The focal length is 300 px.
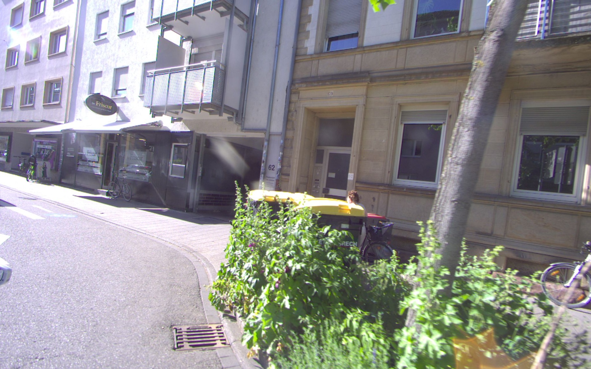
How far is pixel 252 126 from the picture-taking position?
9298 mm

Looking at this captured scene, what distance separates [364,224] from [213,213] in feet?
28.6

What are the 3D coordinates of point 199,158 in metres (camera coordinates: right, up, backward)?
(-3.49, 1.20, -10.91)

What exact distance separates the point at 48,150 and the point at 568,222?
23.8m

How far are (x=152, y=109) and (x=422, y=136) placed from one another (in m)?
9.65

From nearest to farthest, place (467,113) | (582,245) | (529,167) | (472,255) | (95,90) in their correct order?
1. (467,113)
2. (472,255)
3. (582,245)
4. (529,167)
5. (95,90)

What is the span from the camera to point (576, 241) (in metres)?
5.28

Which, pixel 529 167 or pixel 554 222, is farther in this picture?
pixel 529 167

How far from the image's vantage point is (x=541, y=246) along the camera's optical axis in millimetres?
5533

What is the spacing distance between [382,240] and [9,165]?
25.9 meters

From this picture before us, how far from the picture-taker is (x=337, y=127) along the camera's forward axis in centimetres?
862

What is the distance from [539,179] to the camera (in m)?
10.3

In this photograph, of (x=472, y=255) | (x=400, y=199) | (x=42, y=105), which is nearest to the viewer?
(x=472, y=255)

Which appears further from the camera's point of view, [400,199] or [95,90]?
[95,90]

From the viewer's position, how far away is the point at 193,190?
10924mm

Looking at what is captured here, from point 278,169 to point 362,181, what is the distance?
241 centimetres

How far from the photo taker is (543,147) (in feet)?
33.8

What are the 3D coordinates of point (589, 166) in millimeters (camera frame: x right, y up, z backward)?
(5089, 435, -5281)

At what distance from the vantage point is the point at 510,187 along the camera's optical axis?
5808mm

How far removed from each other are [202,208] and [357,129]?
669cm

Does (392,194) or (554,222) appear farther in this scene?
(392,194)

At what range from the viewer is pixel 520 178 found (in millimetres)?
5892

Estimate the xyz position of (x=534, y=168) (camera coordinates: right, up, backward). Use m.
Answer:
(8.13, 0.79, -10.39)
